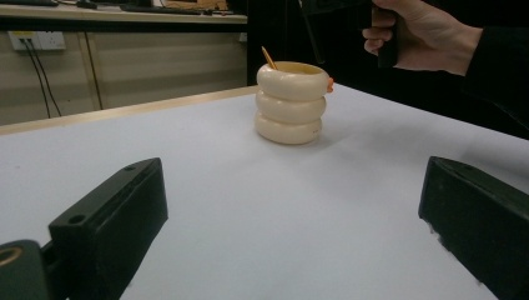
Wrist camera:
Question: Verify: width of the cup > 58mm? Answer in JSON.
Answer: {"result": true}

